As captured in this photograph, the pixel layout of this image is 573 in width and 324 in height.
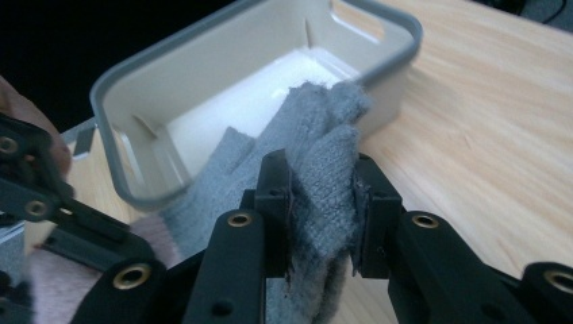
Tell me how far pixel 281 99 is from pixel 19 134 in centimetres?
27.4

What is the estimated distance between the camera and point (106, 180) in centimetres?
33.0

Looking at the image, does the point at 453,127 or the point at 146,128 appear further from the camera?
the point at 146,128

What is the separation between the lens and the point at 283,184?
0.262ft

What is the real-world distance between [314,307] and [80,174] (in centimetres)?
36.2

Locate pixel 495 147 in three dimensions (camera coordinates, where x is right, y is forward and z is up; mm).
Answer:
(184, 256, 12)

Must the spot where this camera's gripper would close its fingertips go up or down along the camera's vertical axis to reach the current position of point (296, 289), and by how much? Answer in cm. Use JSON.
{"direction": "down", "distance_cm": 3.1}

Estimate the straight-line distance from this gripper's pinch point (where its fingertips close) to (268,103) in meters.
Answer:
0.25

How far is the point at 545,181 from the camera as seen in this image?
0.23 meters

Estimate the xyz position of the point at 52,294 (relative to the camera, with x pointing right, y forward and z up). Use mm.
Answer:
(-81, 102, -46)

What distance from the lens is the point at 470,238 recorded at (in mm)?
218

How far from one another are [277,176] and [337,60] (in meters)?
0.31

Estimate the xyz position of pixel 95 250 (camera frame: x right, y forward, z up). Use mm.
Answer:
(-68, 105, -32)

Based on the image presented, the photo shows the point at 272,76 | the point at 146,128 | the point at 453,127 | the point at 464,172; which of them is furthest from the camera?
the point at 272,76

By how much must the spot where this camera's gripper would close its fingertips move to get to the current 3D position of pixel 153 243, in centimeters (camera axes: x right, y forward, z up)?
(-6.9, 2.0, -3.1)

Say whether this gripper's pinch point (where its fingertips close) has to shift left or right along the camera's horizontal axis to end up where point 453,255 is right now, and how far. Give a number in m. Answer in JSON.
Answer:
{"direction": "right", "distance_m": 0.024}

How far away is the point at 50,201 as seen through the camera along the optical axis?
9.9cm

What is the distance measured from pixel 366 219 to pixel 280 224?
0.02m

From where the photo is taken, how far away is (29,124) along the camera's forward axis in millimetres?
98

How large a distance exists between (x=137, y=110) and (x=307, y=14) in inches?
9.04

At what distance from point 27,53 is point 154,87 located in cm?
26.1

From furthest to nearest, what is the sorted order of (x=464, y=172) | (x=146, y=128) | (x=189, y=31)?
(x=146, y=128) → (x=189, y=31) → (x=464, y=172)

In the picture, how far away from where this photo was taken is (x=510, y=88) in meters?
0.29

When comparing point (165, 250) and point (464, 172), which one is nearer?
point (165, 250)

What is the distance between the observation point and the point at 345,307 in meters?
0.21

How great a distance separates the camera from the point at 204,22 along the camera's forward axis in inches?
12.43

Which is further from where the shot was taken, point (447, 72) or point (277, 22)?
point (277, 22)
